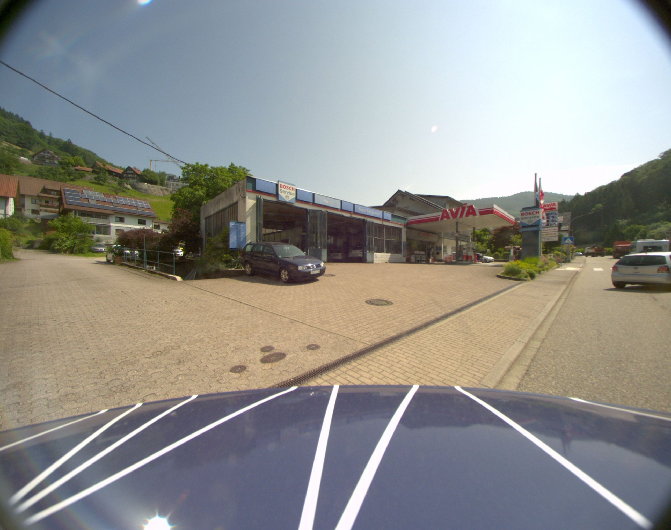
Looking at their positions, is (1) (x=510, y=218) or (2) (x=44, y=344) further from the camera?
(1) (x=510, y=218)

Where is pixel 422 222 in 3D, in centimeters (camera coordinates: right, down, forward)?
(870, -463, 2407)

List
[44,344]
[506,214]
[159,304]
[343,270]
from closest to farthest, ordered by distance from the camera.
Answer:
[44,344] < [159,304] < [343,270] < [506,214]

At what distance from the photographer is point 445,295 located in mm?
7878

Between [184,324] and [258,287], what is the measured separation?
13.2ft

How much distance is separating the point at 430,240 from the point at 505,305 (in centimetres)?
2439

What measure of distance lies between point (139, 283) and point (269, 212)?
10257mm

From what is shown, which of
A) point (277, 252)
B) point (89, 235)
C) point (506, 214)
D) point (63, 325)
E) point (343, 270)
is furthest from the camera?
point (89, 235)

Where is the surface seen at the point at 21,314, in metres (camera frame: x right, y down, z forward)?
(-6.83, 1.02, 5.10)

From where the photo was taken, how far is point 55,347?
147 inches

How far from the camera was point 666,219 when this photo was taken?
7883 centimetres

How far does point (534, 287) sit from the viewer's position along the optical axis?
992cm

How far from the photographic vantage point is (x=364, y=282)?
31.4 ft

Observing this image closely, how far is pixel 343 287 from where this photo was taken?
8.70 meters

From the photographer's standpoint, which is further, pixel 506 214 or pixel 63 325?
pixel 506 214

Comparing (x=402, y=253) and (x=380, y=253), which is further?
(x=402, y=253)

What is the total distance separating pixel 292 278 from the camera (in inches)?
336

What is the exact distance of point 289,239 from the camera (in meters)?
18.6

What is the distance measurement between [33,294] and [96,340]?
18.0 ft

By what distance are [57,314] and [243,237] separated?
8400 millimetres

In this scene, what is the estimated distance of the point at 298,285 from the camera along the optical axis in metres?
9.19

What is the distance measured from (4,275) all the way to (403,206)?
27615 mm

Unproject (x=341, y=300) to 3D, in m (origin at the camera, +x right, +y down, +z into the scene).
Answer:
(0.14, 0.95, 6.90)
